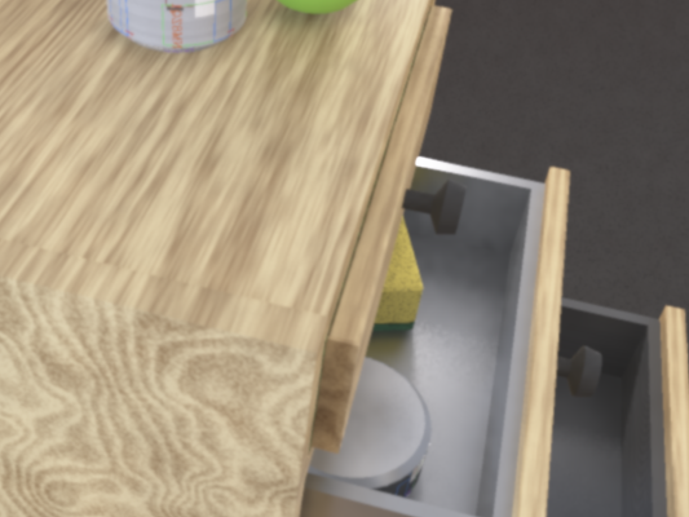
So how far away from us is pixel [568, 163] in this picture?
(A) 2.798 m (B) 4.043 m
(A) 2.798 m
What's the distance to pixel [654, 215] from the camera position?
(A) 2.663 m (B) 4.747 m
(A) 2.663 m
Judging by depth only, is pixel [45, 129] nearer to the viewer than pixel [582, 195]?
(A) No (B) Yes
(B) Yes
How far is pixel [334, 163] from me, looking through this camera?
(A) 0.222 m (B) 0.385 m
(B) 0.385 m
the depth at pixel [155, 446]?
(A) 0.218 m (B) 0.367 m (C) 0.130 m
(B) 0.367 m
Could you estimate how far pixel [455, 292] is from the camera?
(A) 0.593 m (B) 0.973 m (C) 1.597 m
(A) 0.593 m
